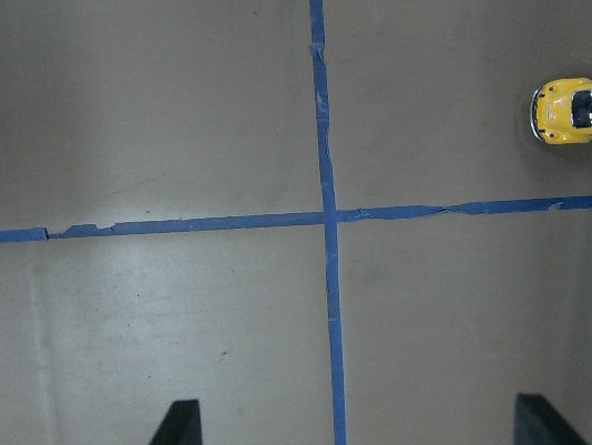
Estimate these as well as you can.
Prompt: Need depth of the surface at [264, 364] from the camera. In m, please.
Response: I'd estimate 0.433 m.

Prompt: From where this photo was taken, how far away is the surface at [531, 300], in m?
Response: The depth is 0.409 m.

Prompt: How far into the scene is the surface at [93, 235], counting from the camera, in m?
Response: It's 0.427 m away.

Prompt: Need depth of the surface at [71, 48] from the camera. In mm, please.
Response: 407 mm or so.

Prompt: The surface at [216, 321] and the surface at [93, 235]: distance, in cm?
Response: approx 12.2 cm

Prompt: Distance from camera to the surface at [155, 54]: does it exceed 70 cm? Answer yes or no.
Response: No

